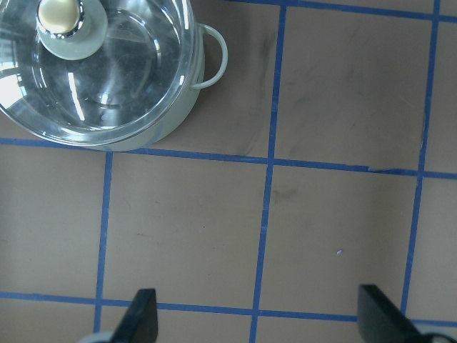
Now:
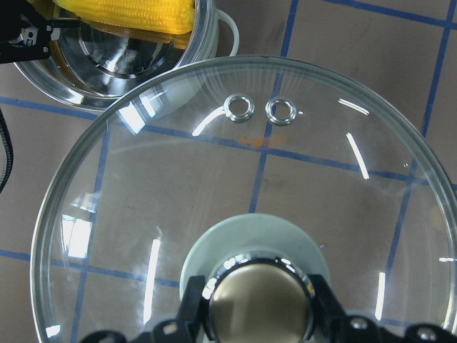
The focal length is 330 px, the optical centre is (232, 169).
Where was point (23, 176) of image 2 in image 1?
[29, 216]
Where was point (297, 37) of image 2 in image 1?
[289, 46]
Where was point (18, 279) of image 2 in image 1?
[34, 321]
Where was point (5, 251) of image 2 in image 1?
[18, 294]
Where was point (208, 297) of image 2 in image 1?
moved
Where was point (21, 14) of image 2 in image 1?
moved
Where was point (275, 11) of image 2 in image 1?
[265, 23]
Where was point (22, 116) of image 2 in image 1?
[22, 156]
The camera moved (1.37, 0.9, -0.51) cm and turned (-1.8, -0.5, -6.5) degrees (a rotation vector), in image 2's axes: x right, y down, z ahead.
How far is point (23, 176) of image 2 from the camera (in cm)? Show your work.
Same point in image 1: (29, 216)
Lens distortion: small
Without the rotation = (29, 216) rotated by (1.8, 0.5, 6.5) degrees = (30, 182)
Parallax in x = 30 - 23 = 7 px, too small to triangulate
Depth by eye ≈ 50.7 cm
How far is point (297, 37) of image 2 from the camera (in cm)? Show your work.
Same point in image 1: (289, 46)
Lens distortion: small
Without the rotation = (289, 46) rotated by (1.8, 0.5, 6.5) degrees = (307, 41)
Parallax in x = 307 - 297 = 10 px
Pixels from centre = 307 - 232 = 75 px
Depth = (focal length * move right - pixels from centre * move ahead) / parallax = (330 * 1.37 - 75 * (-0.51)) / 10 = (452.1 - (-38.25)) / 10 = 490.35 / 10 = 49.0 cm
